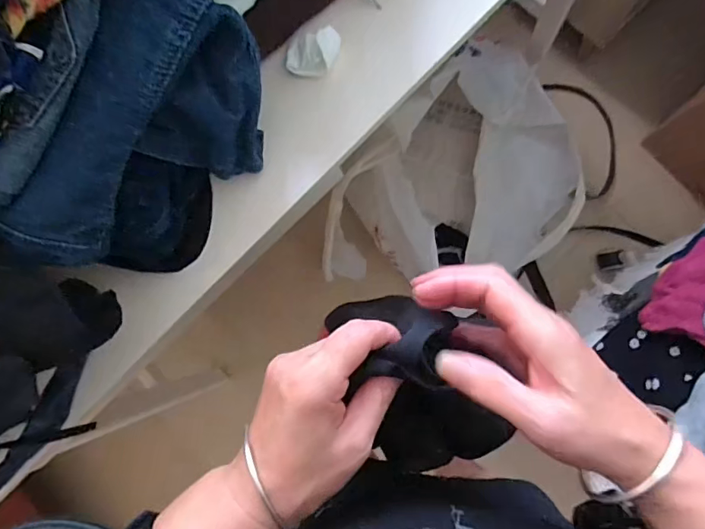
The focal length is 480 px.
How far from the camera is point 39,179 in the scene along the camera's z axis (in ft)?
1.16

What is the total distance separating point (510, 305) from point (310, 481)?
139 millimetres

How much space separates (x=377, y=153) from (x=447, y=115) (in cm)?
32.4

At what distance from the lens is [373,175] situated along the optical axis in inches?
40.65

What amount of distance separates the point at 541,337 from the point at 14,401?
1.169 feet

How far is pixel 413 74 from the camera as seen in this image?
0.50 metres

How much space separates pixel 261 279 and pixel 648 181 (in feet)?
3.13

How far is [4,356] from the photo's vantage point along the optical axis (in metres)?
0.34

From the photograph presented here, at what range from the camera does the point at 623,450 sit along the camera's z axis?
23.2cm

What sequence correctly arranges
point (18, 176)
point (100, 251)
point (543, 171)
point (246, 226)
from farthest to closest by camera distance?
point (543, 171), point (246, 226), point (100, 251), point (18, 176)

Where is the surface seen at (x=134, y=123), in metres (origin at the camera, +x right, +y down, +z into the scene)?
(-0.169, -0.109, 0.374)

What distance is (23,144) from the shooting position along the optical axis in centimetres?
33.8

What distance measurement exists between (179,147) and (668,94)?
50.87 inches

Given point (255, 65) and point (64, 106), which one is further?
point (255, 65)

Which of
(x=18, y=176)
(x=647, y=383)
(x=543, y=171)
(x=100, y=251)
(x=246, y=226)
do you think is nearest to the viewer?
(x=18, y=176)

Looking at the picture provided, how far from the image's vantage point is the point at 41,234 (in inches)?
14.07

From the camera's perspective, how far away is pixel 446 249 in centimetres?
117.6

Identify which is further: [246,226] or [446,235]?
[446,235]

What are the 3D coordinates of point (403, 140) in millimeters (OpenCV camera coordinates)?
(101, -242, 947)

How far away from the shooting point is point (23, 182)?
1.143ft

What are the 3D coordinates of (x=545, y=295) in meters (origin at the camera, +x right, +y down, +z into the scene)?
(0.462, 0.074, 1.153)

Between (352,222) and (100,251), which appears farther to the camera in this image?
(352,222)

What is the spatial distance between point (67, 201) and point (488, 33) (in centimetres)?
99.4
